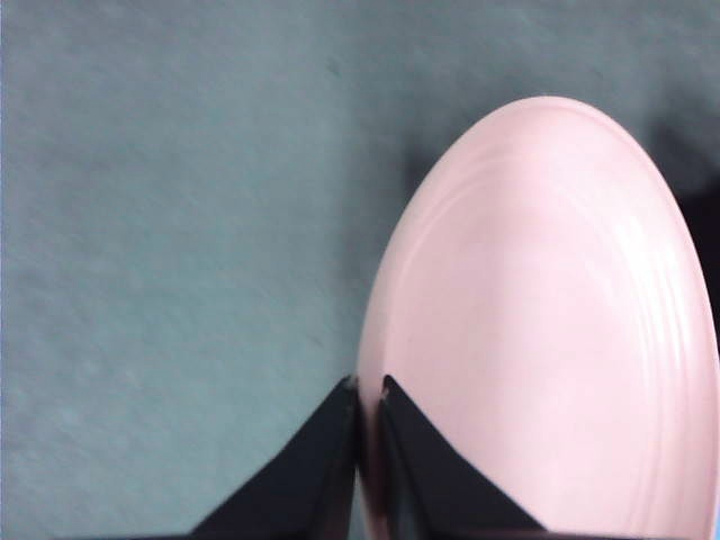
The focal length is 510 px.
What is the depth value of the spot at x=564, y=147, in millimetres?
177 millimetres.
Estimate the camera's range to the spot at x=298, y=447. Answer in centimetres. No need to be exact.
9 centimetres.
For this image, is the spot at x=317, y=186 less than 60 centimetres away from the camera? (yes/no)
Yes.
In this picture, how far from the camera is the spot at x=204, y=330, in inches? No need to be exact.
16 inches.
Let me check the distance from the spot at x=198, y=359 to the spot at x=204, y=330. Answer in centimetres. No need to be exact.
2 centimetres.
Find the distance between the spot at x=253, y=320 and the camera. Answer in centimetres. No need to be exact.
41 centimetres.
